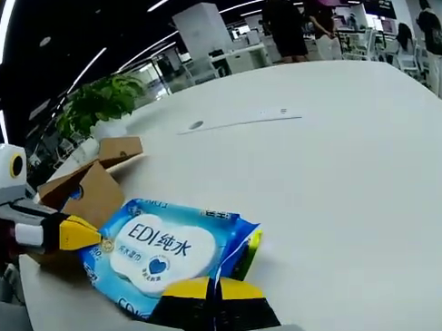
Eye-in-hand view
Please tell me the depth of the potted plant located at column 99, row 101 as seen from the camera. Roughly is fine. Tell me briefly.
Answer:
The potted plant located at column 99, row 101 sits 23 in from the camera.
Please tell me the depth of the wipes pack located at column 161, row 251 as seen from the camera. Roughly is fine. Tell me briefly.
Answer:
The wipes pack located at column 161, row 251 sits 5 in from the camera.
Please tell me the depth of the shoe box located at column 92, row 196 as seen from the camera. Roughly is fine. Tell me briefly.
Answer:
The shoe box located at column 92, row 196 sits 10 in from the camera.
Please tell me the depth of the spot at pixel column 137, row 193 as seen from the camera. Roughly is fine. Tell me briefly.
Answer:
The spot at pixel column 137, row 193 sits 13 in from the camera.
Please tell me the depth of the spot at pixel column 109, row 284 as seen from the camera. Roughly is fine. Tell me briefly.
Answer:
The spot at pixel column 109, row 284 sits 5 in from the camera.
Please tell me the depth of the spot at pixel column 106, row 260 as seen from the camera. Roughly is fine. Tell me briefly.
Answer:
The spot at pixel column 106, row 260 sits 6 in from the camera.
